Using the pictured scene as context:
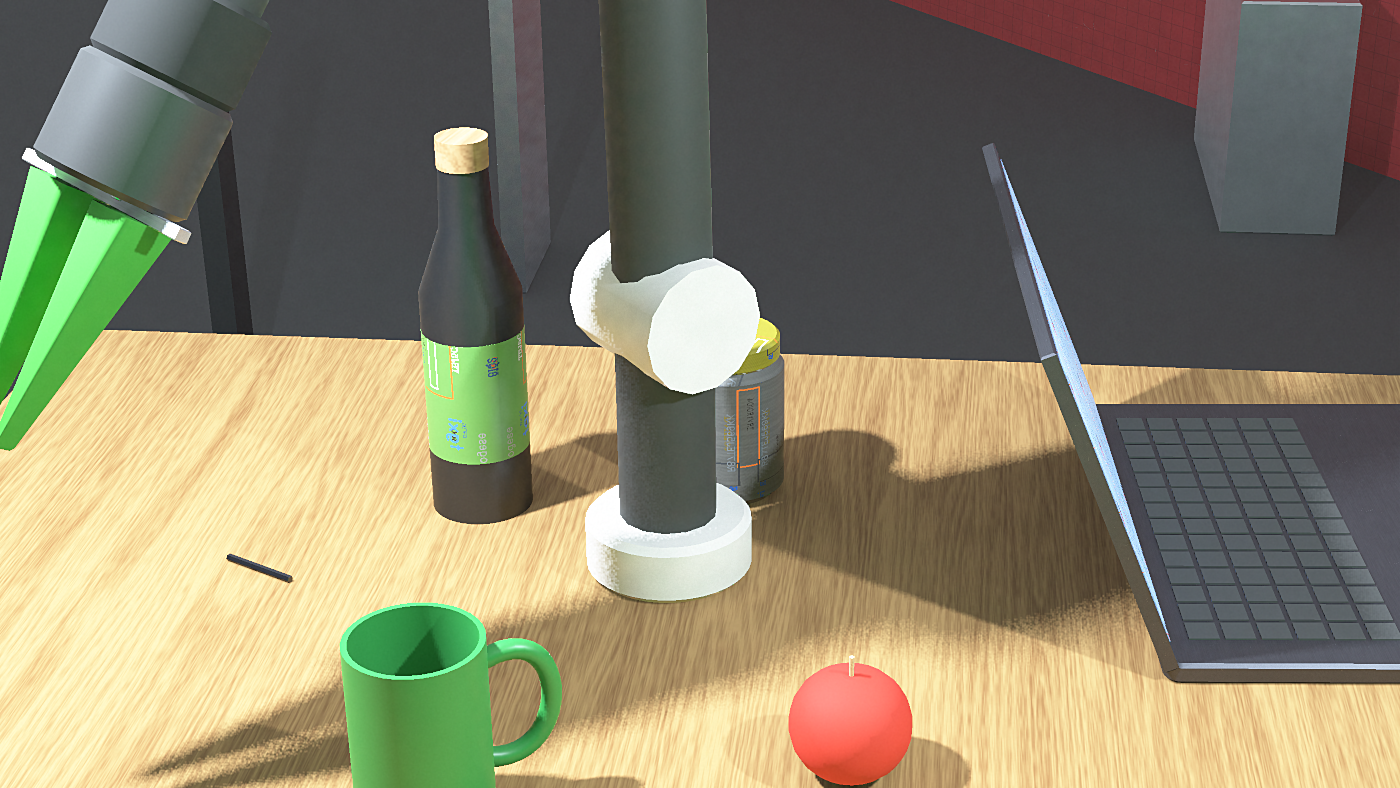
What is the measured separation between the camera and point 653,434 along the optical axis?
1.181 metres

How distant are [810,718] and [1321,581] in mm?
336

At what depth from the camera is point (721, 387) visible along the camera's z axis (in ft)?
4.161

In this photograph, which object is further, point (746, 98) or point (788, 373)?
point (746, 98)

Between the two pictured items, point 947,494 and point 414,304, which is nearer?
point 947,494

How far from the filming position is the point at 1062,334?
1242mm

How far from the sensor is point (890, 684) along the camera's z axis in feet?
3.412

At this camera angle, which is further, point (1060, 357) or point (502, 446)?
point (502, 446)

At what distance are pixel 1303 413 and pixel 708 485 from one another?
42.0 cm

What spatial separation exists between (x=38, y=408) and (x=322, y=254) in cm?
305.2

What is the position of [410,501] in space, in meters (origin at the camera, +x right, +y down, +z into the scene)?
(-0.175, 0.065, 1.319)

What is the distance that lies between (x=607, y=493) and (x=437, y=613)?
24.5 cm

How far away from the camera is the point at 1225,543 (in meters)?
1.234

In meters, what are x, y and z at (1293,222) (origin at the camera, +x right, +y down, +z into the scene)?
(1.091, -0.315, 4.010)

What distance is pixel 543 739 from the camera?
1038 millimetres

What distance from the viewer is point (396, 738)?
0.976 metres

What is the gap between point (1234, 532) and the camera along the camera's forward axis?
1.245m
